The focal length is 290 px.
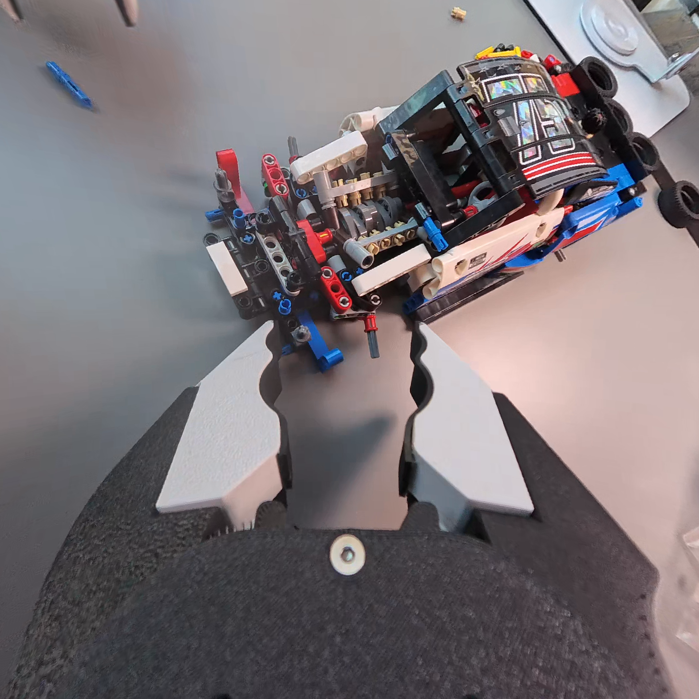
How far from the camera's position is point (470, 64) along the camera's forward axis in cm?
13.7

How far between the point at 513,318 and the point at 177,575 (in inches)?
8.63

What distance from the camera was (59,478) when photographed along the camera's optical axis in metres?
0.119

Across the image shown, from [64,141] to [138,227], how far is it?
5.5 cm

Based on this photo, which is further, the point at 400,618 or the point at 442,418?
the point at 442,418

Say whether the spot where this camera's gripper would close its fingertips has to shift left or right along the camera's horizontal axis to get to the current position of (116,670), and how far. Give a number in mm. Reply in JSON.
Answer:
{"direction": "left", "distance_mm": 30}

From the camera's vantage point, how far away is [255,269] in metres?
0.140

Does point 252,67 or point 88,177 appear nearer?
point 88,177

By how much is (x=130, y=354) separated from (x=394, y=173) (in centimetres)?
15.5

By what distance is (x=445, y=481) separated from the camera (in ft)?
0.215

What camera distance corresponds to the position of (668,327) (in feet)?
0.817

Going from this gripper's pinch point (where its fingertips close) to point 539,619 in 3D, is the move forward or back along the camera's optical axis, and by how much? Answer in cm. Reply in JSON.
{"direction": "back", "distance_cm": 11.0}

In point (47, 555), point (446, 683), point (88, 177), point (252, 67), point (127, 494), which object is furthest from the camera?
point (252, 67)

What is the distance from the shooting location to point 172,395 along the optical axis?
5.37 inches

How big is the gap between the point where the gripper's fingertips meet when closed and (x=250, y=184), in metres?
0.100

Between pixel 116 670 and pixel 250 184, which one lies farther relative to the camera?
pixel 250 184

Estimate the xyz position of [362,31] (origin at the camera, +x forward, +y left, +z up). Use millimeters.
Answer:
(220, -10, 238)

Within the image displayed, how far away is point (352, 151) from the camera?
14.2cm

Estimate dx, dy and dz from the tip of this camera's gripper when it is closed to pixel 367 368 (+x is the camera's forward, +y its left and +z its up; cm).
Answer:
(1.4, -1.0, -2.5)

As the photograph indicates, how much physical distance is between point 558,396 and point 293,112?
0.256 meters

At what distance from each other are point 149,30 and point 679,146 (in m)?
0.499

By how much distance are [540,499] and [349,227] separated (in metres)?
0.128

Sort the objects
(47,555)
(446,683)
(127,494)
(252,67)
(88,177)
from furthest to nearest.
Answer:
(252,67) → (88,177) → (47,555) → (127,494) → (446,683)

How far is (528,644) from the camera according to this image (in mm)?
41

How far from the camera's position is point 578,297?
0.226m

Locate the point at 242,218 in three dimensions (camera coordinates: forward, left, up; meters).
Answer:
(0.137, 0.050, 0.061)

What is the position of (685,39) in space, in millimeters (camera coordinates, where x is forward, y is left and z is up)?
(2057, -2359, 2175)
